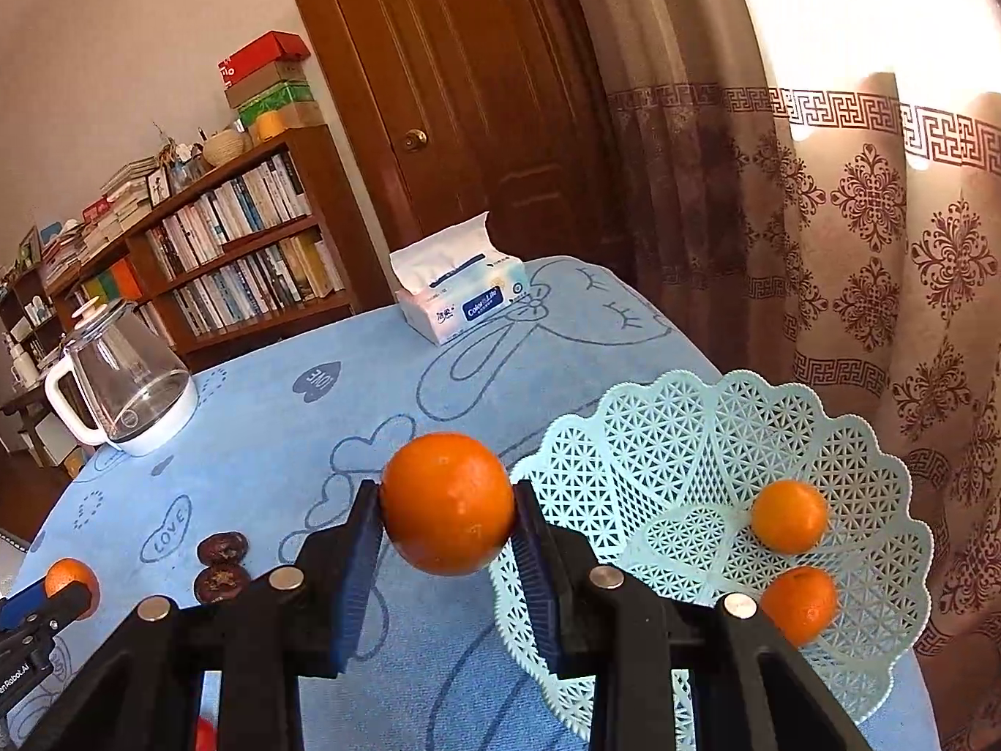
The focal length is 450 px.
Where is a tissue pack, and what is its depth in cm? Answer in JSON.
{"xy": [453, 276], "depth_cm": 48.1}
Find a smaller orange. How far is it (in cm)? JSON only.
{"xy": [790, 514], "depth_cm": 16.3}
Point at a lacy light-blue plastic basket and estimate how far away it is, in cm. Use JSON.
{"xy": [660, 477], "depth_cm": 23.9}
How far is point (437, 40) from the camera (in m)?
1.046
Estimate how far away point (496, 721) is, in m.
0.165
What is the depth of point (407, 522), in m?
0.106
